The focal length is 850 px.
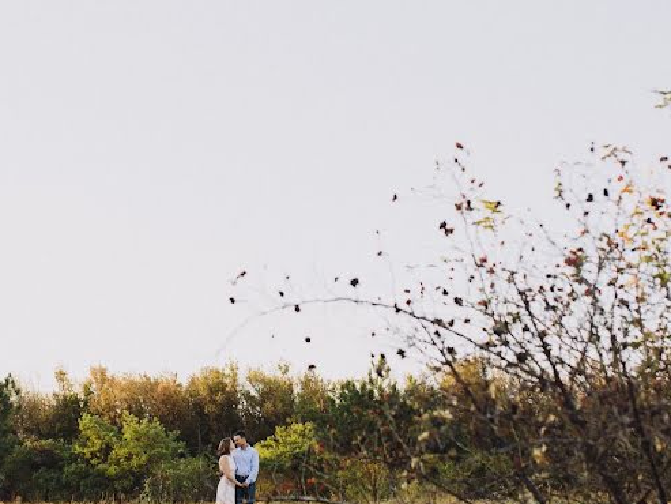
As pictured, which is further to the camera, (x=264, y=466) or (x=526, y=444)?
(x=264, y=466)

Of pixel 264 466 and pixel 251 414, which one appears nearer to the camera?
pixel 264 466

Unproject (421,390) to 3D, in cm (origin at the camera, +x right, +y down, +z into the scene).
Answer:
(33, 54, 343)

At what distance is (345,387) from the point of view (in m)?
21.0

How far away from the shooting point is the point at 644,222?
12.5ft

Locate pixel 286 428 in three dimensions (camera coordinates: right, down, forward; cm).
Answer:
(-147, 510, 2508)

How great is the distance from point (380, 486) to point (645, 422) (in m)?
1.56

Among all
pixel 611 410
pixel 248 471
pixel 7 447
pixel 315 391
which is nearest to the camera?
pixel 611 410

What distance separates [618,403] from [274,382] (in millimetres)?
26146

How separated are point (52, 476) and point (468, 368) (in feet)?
72.9

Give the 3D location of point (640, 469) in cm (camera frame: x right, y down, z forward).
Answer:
(112, 79, 331)

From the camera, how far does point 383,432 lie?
3664 mm

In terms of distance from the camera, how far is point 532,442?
3052mm

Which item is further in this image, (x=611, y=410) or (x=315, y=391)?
(x=315, y=391)

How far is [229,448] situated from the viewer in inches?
614

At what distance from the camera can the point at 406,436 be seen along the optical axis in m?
3.71

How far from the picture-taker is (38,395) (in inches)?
1210

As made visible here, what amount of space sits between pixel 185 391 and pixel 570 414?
2677 centimetres

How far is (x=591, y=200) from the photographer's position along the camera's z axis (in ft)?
12.9

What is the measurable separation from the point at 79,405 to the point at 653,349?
26.9 meters

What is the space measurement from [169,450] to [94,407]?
6.61 meters

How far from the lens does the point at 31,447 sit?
24.6 meters

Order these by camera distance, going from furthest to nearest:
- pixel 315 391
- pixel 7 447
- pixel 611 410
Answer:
pixel 315 391 > pixel 7 447 > pixel 611 410
